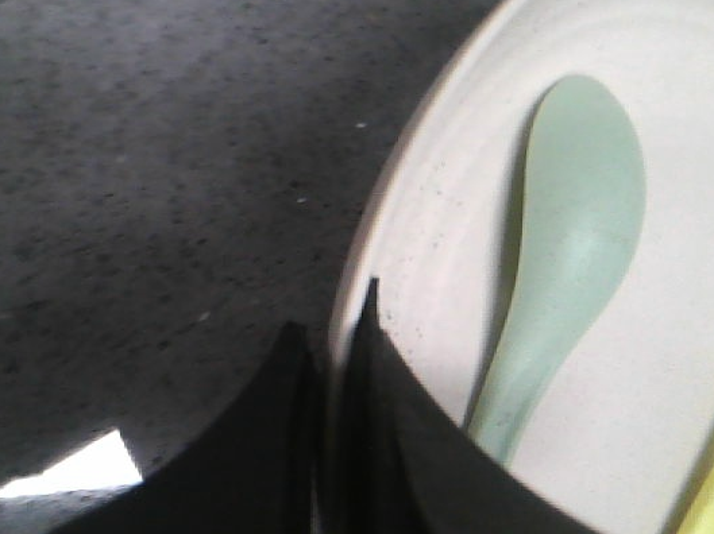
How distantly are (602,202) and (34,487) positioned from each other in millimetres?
172

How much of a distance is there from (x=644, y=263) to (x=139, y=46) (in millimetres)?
166

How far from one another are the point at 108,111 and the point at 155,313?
6.3 centimetres

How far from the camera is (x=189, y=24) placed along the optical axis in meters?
0.211

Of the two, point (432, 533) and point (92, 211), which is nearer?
point (432, 533)

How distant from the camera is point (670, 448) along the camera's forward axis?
0.216 meters

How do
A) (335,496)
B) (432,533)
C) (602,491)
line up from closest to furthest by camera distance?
(432,533) < (335,496) < (602,491)

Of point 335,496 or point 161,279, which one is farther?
point 161,279

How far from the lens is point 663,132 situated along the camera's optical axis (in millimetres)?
189

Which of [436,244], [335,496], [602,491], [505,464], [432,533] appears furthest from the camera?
[602,491]

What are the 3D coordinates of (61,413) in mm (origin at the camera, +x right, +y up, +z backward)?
(-83, -41, -187)

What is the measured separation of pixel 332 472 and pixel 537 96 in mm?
106

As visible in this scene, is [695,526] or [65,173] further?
[695,526]

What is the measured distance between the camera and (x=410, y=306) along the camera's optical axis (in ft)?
0.515

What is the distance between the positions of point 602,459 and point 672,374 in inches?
1.39

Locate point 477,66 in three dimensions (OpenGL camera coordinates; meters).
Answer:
(0.026, 0.044, -0.144)

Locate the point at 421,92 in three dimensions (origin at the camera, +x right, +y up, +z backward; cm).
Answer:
(2.5, 6.8, -25.6)

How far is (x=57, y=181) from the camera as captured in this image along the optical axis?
189 millimetres

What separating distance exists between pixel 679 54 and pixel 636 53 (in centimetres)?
1.5

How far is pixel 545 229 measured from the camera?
0.176 metres

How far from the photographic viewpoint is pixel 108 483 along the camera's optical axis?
19.3 centimetres

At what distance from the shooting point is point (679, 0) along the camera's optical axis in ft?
0.560

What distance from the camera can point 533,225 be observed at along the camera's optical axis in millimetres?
174
